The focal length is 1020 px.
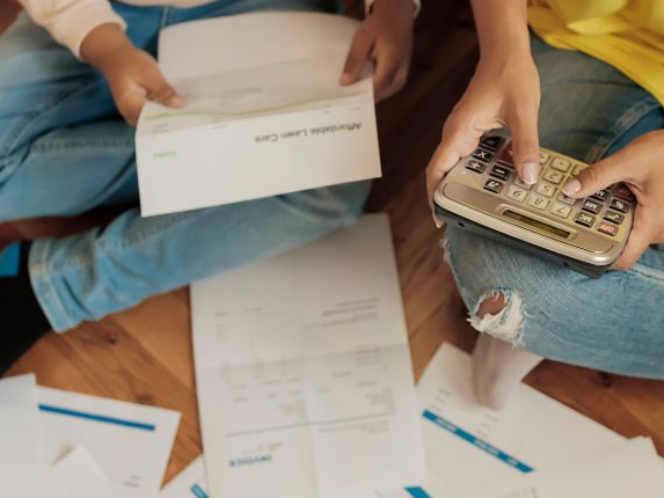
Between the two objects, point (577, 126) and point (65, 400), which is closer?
point (577, 126)

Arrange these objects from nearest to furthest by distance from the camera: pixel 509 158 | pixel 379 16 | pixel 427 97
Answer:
pixel 509 158
pixel 379 16
pixel 427 97

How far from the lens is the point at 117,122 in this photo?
1090 millimetres

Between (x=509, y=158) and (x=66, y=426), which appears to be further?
(x=66, y=426)

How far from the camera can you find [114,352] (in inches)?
42.4

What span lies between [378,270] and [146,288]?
0.24 metres

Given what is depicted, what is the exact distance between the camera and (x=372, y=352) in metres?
1.04

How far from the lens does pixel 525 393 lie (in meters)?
1.01

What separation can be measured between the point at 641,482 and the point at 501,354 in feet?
0.63

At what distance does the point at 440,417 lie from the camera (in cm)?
100

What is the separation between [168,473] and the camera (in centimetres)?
101

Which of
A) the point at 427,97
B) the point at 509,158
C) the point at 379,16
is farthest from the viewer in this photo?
the point at 427,97

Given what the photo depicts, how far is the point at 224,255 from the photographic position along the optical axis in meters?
1.03

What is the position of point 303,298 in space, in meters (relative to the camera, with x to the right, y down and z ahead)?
(-0.03, 0.05, 1.07)

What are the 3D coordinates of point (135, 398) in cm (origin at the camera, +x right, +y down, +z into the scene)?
(-20, 15, 105)

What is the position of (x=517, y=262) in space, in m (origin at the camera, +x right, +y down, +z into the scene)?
(0.15, 0.01, 0.82)

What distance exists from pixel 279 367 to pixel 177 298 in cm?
14

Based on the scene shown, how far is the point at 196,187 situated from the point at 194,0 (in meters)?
0.25

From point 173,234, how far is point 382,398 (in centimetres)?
26

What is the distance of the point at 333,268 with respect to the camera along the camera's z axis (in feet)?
3.56

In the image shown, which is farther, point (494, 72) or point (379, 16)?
point (379, 16)

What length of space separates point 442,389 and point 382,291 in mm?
124

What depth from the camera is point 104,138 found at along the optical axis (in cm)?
105
